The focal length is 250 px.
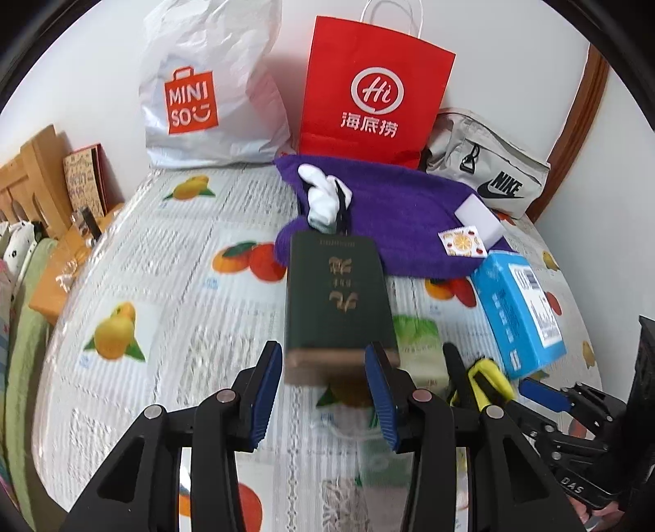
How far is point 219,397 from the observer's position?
0.242 ft

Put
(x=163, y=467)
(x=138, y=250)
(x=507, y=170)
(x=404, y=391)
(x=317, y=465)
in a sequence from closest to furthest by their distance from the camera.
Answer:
(x=163, y=467) → (x=404, y=391) → (x=317, y=465) → (x=138, y=250) → (x=507, y=170)

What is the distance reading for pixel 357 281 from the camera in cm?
19.1

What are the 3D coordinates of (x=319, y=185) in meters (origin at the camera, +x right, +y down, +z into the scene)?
(-0.005, -0.119, 0.289)

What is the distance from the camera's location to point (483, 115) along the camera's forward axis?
1.325ft

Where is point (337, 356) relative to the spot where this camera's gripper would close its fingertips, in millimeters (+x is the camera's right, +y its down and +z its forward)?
(9, 11, 24)

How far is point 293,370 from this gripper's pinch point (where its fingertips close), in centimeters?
4.0

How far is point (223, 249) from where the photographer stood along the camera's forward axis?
0.873 feet

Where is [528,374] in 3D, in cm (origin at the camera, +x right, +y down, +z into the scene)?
(22.6, 9.9, 19.4)

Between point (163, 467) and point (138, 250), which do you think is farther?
point (138, 250)

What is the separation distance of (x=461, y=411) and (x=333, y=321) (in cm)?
10.9

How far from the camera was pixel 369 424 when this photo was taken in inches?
7.20

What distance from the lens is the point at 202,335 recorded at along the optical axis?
20.5 centimetres

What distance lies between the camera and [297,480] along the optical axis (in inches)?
5.80

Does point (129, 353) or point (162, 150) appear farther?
point (162, 150)

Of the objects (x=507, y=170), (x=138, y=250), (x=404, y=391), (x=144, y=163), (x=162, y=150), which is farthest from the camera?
(x=144, y=163)

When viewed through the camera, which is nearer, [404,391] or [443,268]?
[404,391]

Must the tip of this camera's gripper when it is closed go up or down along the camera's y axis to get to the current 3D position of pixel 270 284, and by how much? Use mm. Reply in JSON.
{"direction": "up", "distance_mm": 35}

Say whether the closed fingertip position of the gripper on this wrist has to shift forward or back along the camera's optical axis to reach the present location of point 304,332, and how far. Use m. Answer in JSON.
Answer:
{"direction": "forward", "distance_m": 0.030}

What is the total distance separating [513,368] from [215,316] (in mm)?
328

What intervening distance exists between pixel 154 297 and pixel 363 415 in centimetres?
22.8

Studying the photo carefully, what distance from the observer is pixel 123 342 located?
179mm

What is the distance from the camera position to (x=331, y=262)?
19.8 centimetres

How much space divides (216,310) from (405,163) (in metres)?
0.402

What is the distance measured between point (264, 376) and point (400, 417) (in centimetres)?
5.2

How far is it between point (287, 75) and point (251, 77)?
17.1 cm

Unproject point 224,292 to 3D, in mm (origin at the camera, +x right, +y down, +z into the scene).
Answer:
(-98, 8, 235)
